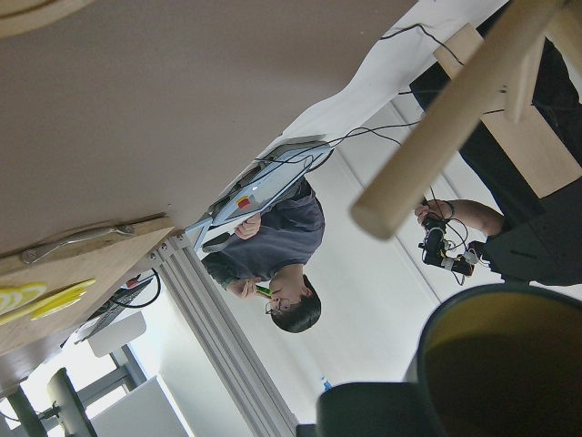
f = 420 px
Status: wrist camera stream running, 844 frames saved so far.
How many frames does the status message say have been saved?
844 frames
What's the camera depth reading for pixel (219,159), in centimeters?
45.7
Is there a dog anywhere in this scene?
No, there isn't
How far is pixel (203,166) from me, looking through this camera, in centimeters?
44.5
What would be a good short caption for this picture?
Upside-down view of a workspace
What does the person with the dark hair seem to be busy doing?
Working at a computer or screen
